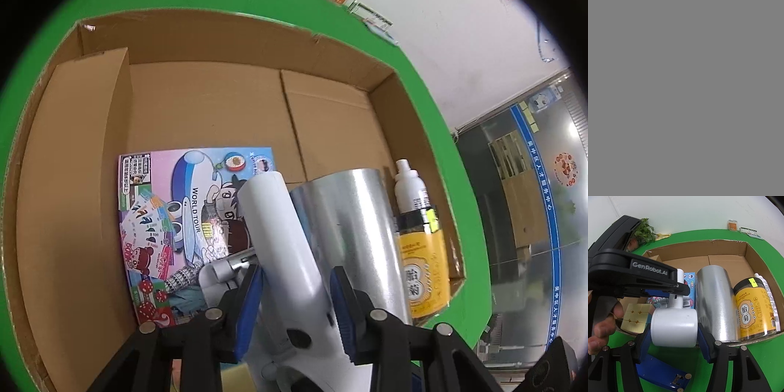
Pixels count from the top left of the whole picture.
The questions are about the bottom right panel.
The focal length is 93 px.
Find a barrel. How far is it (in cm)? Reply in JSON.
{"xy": [674, 329], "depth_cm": 10.5}
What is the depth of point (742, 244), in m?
0.221
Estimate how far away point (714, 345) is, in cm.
7.3
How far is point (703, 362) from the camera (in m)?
0.151
